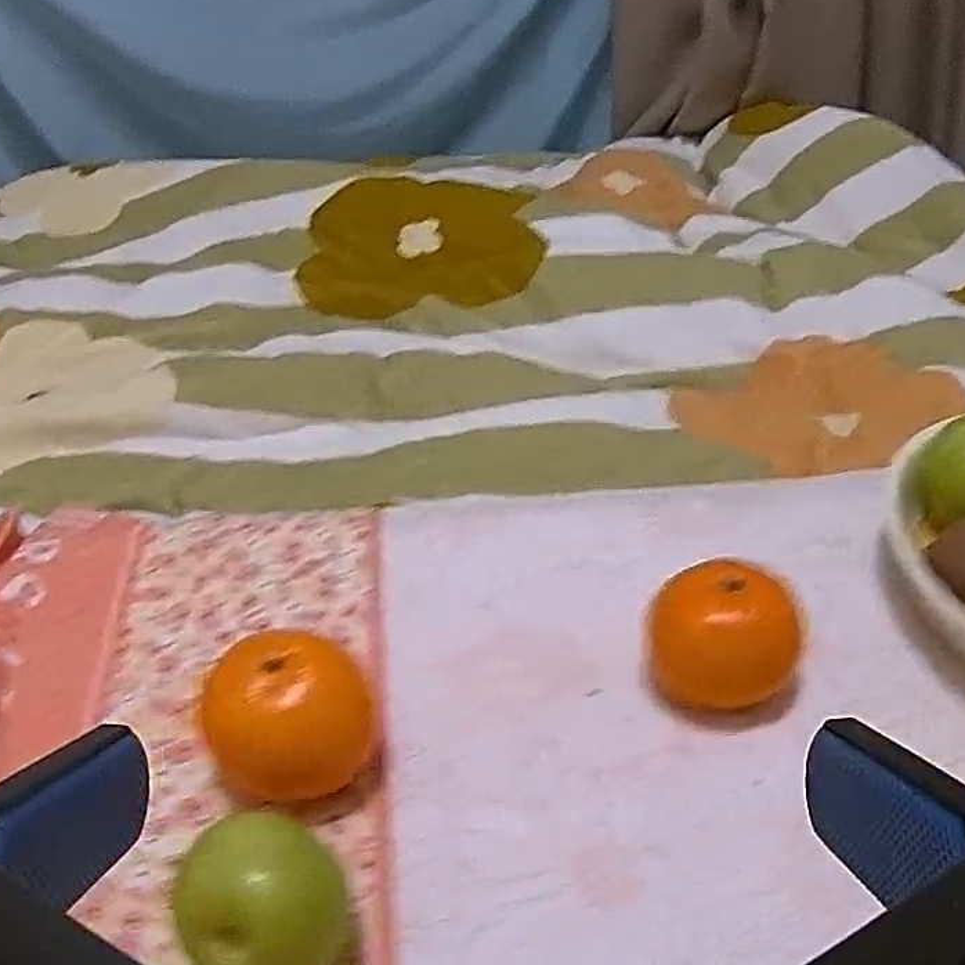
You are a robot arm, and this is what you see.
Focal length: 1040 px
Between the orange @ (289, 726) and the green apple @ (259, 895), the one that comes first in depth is the green apple.
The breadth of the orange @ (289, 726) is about 56 millimeters.
